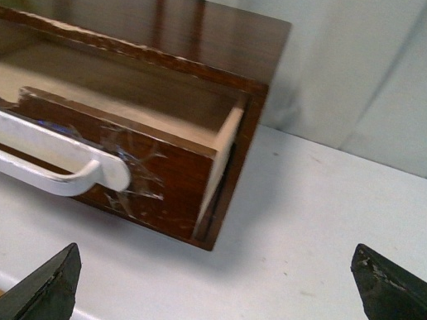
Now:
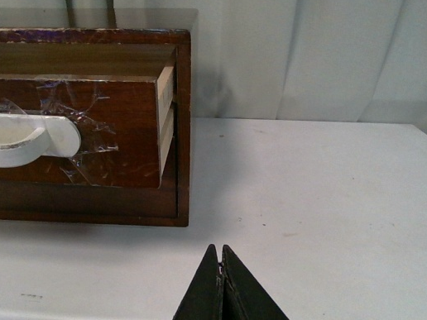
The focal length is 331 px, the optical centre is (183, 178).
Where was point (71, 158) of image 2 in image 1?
[117, 191]
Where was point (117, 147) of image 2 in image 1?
[161, 197]
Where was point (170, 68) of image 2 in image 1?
[238, 111]
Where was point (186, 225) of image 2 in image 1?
[210, 250]
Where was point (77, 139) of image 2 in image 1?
[126, 180]
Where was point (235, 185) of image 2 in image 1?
[271, 218]
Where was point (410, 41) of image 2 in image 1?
out of view
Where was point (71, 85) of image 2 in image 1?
[133, 135]
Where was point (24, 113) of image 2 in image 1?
[84, 143]
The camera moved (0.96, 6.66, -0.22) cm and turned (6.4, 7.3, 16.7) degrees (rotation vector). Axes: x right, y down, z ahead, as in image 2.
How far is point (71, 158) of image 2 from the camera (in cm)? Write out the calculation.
Same point in image 1: (117, 191)
Lens distortion: small
Without the rotation = (117, 191) rotated by (-6.4, -7.3, -16.7) degrees = (84, 255)
Shift in y = 255 - 158 = 97 px
Pixels from centre = 255 - 178 = 77 px
Depth = (focal length * move down - pixels from centre * move ahead) / shift = (331 * 6.66 - 77 * (-0.22)) / 97 = (2204.46 - (-16.94)) / 97 = 2221.4 / 97 = 22.9 cm
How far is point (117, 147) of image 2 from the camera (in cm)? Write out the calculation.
Same point in image 1: (161, 197)
Lens distortion: small
Without the rotation = (161, 197) rotated by (-6.4, -7.3, -16.7) degrees = (130, 247)
Shift in y = 247 - 147 = 100 px
Pixels from centre = 247 - 178 = 69 px
Depth = (focal length * move down - pixels from centre * move ahead) / shift = (331 * 6.66 - 69 * (-0.22)) / 100 = (2204.46 - (-15.18)) / 100 = 2219.64 / 100 = 22.2 cm
